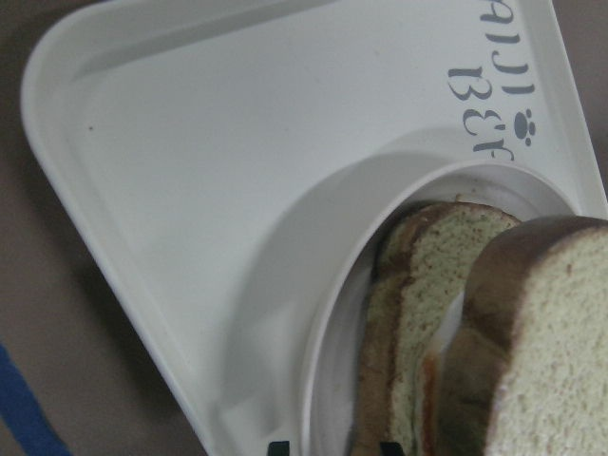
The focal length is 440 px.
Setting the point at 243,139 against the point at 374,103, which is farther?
the point at 374,103

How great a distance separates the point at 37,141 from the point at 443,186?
0.522 feet

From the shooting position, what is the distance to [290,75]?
176mm

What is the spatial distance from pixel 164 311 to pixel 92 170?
0.052m

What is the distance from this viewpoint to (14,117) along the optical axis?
131 millimetres

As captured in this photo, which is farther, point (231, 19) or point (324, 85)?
point (324, 85)

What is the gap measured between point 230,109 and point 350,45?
6.5 centimetres

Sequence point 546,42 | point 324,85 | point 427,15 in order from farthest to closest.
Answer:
point 546,42 > point 427,15 > point 324,85

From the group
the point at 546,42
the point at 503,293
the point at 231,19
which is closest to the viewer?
the point at 503,293

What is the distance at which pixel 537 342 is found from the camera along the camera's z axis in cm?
13.8

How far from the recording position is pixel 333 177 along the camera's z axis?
0.613 feet

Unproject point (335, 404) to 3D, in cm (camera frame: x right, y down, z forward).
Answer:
(1.3, 7.0, 17.9)

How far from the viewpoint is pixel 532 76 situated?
0.255m

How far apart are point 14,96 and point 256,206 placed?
0.275 feet

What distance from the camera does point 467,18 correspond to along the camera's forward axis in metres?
0.228

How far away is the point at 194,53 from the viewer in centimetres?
15.7

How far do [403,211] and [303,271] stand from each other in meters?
0.052

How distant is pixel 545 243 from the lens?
14.3 cm

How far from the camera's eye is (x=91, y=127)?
5.53 inches

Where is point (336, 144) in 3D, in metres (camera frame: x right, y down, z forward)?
(0.014, -0.036, 0.187)

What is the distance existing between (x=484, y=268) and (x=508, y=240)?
0.013m

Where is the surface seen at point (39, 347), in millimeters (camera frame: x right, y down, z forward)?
(-81, 36, 134)

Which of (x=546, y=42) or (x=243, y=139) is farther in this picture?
(x=546, y=42)
